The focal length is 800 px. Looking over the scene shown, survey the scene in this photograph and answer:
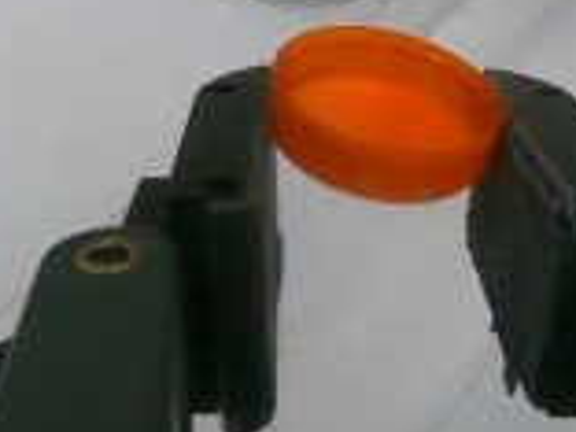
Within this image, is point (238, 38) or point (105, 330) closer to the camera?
point (105, 330)

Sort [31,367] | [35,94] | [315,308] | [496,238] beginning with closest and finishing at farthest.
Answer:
[31,367] < [496,238] < [315,308] < [35,94]

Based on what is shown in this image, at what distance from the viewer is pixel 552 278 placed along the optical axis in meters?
0.078

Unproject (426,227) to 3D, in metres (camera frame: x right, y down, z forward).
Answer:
(0.034, 0.003, 0.195)

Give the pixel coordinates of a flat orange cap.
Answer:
[385, 112]

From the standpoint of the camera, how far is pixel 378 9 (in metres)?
0.242

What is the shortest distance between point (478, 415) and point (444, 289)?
3.1 cm

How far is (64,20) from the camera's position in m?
0.248

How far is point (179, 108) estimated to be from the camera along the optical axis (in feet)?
0.731

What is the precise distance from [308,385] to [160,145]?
8.0cm

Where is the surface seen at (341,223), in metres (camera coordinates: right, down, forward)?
(0.013, 0.002, 0.197)

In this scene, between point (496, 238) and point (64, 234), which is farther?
point (64, 234)

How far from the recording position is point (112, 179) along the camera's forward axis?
21.0cm

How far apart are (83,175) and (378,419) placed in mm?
100

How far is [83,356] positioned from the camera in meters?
0.063

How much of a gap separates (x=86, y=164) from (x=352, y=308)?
0.082 meters

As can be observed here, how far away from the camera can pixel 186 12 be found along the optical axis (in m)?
0.247

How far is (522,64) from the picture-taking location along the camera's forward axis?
22.5 cm
